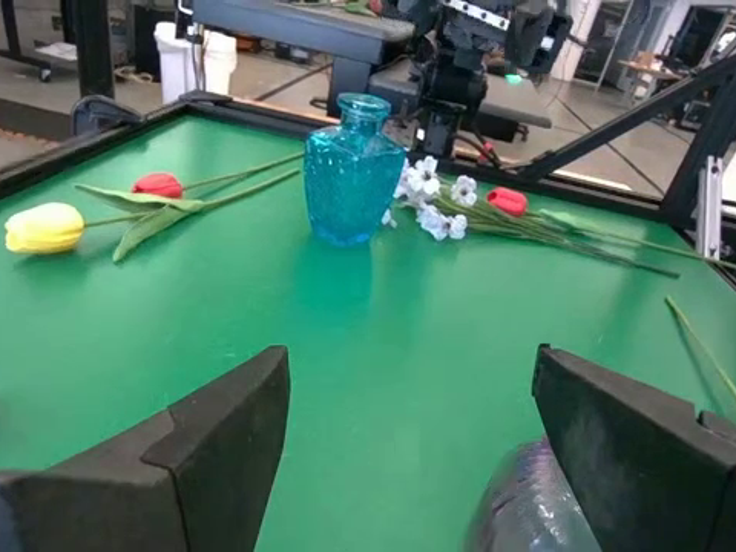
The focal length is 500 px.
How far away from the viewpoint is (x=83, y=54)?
210.4 centimetres

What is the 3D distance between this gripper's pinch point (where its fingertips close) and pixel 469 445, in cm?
19.3

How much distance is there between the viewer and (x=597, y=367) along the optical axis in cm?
9.3

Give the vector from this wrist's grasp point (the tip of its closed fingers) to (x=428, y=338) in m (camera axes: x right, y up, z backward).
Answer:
(0.033, -0.025, -0.252)

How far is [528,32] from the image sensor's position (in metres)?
0.478

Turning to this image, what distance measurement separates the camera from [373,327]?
0.360 m

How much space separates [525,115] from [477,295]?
632 millimetres

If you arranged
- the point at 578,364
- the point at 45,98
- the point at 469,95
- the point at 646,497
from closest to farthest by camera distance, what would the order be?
the point at 646,497, the point at 578,364, the point at 469,95, the point at 45,98

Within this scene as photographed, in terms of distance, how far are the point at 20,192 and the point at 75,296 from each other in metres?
0.174

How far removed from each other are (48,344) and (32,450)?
7.8cm

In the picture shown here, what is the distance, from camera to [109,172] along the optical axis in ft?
1.649

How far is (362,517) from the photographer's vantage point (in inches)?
9.03

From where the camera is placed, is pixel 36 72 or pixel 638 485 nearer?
pixel 638 485

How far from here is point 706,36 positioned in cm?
431.8

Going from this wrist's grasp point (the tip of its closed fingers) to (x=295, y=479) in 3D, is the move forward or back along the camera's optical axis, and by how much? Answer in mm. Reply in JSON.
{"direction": "forward", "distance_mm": 131}

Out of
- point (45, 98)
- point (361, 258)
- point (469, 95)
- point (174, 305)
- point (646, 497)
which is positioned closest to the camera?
point (646, 497)

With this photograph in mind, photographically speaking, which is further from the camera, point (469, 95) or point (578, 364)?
point (469, 95)

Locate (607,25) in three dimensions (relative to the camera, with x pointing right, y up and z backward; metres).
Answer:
(2.513, 2.623, -5.141)

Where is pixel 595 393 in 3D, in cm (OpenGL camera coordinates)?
(3.9, -2.0, -8.3)

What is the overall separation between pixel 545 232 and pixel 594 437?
0.526 metres

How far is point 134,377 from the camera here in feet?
0.910

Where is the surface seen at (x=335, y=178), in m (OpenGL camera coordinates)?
(-0.028, 0.082, -0.422)

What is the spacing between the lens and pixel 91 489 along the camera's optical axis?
0.042 metres

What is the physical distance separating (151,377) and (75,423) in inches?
1.76

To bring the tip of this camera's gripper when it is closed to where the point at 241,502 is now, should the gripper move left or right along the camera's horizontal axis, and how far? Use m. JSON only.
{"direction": "left", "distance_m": 0.031}

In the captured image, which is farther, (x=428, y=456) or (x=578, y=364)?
(x=428, y=456)

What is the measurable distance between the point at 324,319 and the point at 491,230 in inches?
10.47
